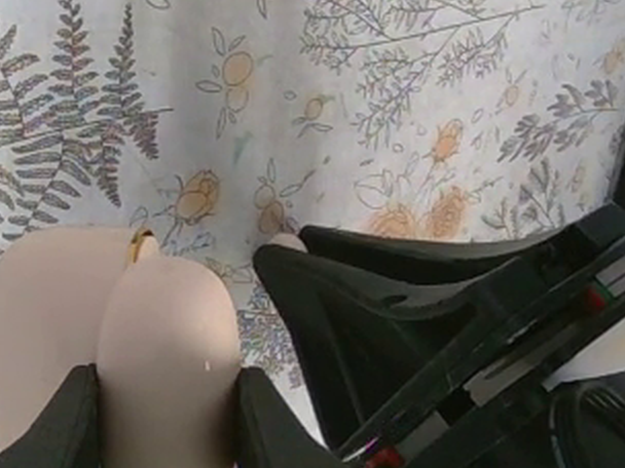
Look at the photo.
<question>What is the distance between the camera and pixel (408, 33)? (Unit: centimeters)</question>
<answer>35.1 centimeters.</answer>
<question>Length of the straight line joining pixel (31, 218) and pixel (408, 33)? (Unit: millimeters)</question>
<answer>170 millimeters.</answer>
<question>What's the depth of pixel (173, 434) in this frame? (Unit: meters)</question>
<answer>0.132 meters.</answer>
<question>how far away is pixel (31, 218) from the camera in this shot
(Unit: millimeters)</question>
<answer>251 millimeters.</answer>
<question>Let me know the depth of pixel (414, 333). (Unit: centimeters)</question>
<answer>26.2 centimeters.</answer>
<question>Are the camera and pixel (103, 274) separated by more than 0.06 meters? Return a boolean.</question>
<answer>True</answer>
